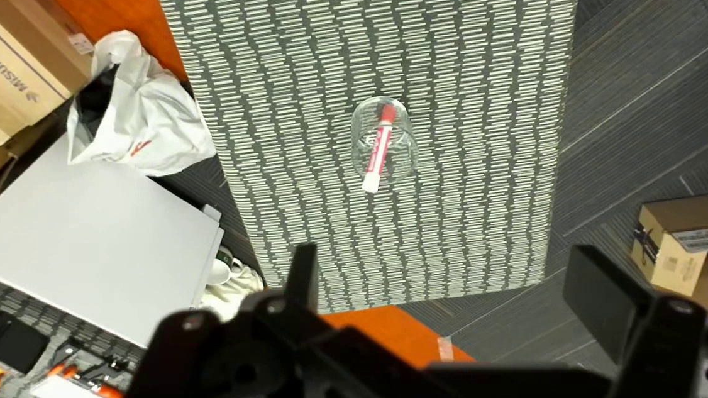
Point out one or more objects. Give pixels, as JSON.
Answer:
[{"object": "small clear see-through drinking glass", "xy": [402, 150]}]

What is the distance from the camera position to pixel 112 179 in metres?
1.13

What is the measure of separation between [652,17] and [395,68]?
0.94 meters

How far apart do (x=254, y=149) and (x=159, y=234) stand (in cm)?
63.2

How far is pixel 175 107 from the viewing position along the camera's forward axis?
1.06m

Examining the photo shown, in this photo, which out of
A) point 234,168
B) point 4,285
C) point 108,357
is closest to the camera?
point 234,168

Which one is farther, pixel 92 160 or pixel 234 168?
pixel 92 160

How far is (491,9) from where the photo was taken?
0.54 meters

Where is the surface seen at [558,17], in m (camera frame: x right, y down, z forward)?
(0.242, -0.215, 0.551)

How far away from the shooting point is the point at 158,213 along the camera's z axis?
117.5 cm

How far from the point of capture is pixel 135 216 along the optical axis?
111.7 centimetres

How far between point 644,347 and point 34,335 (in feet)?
3.27

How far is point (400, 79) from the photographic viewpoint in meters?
0.59

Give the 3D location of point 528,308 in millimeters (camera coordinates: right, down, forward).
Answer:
(655, 412, 1725)

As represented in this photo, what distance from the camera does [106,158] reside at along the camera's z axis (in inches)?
41.49

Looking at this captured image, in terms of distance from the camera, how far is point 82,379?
2.919ft

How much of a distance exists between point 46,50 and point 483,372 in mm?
1130
